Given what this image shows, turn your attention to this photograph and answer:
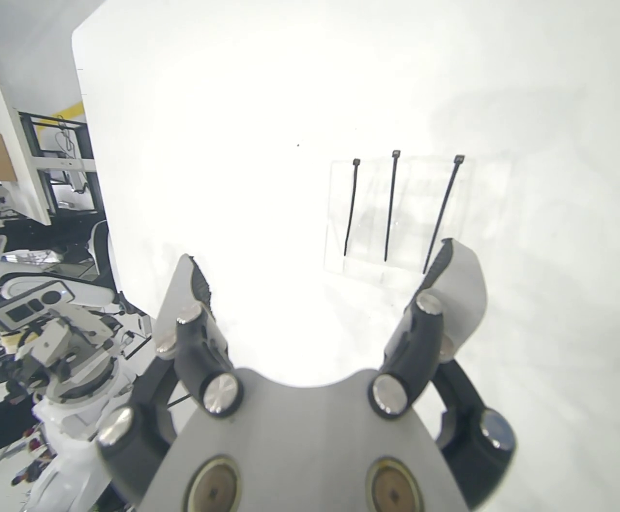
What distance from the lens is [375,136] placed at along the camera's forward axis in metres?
0.178

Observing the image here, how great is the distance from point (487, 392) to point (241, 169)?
32.8 centimetres

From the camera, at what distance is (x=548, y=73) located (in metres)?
0.121

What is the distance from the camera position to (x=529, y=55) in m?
0.124

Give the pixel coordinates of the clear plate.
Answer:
[363,266]

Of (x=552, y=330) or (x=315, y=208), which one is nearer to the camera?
(x=552, y=330)

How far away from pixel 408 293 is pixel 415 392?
5.61 inches

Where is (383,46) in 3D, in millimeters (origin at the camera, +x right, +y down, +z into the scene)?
(43, -143, 161)

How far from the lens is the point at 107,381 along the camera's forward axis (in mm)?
317

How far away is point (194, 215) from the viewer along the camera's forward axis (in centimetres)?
33.5

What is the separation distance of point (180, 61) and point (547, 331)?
1.500 feet

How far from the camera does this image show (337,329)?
9.64 inches

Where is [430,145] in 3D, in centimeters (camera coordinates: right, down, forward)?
(7.8, -7.0, 15.9)

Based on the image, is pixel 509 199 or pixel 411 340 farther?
pixel 509 199

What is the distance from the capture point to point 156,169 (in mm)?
354

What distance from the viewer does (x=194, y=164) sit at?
1.006ft

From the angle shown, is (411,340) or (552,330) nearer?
(411,340)

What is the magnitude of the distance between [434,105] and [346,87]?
2.91 inches
